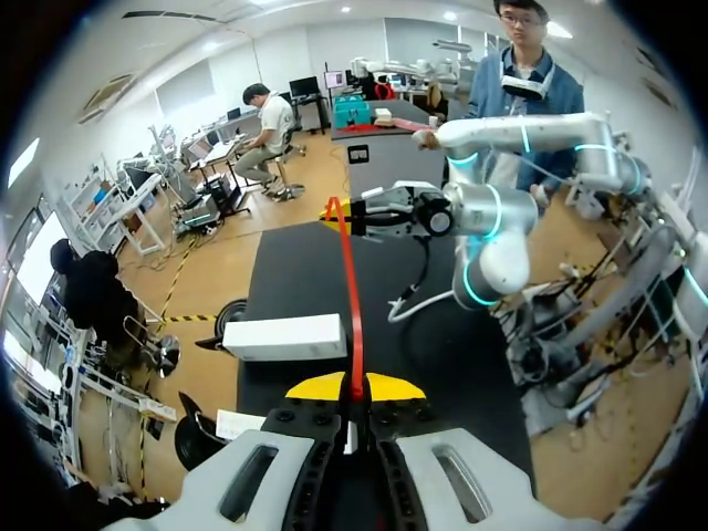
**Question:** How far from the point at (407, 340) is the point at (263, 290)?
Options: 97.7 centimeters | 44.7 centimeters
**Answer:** 44.7 centimeters

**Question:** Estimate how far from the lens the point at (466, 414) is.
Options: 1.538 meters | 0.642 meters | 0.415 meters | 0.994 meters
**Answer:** 0.415 meters

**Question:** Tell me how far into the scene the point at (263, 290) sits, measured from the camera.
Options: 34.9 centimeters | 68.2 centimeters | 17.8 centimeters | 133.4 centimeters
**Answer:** 68.2 centimeters

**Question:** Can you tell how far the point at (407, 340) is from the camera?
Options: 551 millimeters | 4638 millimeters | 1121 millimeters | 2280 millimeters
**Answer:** 551 millimeters

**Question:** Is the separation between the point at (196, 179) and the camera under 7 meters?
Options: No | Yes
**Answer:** Yes

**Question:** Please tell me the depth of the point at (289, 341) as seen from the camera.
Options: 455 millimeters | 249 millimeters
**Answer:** 455 millimeters

